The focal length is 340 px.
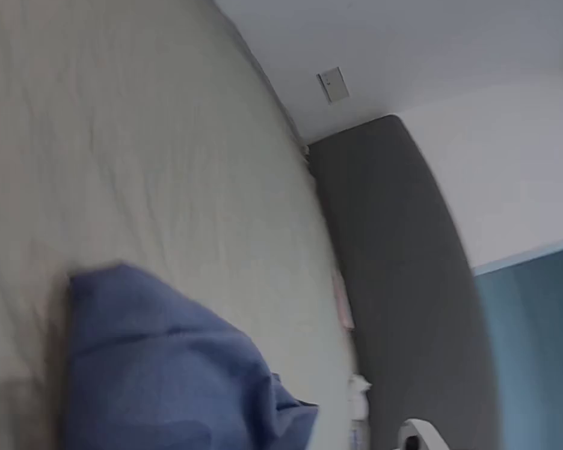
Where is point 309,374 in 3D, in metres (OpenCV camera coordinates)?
(0.048, 0.209, 0.462)

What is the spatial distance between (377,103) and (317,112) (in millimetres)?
298

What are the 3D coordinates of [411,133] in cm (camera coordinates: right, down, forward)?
(64.2, -45.6, 161.0)

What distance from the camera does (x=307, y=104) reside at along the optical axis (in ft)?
5.130

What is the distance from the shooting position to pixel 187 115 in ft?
1.026

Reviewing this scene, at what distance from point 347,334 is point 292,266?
66.9 cm

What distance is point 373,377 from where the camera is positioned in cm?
108.2

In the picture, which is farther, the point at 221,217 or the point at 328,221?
the point at 328,221

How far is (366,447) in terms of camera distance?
95.6cm

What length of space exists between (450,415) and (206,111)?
3.685ft

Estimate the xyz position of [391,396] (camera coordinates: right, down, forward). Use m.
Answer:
(0.399, 0.536, 1.032)

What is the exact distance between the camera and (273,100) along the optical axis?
116.9cm

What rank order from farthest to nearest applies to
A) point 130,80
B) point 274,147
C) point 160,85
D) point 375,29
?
point 375,29
point 274,147
point 160,85
point 130,80

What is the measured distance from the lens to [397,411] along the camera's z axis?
999mm

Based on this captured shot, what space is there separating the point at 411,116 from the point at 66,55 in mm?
1747

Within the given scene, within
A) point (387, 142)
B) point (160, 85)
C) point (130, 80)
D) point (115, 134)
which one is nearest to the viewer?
point (115, 134)

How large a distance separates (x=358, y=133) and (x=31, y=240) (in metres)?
1.661

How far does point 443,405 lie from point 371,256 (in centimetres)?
59.5

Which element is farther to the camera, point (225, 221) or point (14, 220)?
point (225, 221)

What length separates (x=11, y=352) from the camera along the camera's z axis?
74 mm

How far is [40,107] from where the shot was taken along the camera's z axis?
0.423 feet

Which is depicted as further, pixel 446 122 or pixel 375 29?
pixel 446 122

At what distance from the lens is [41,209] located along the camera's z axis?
0.366ft
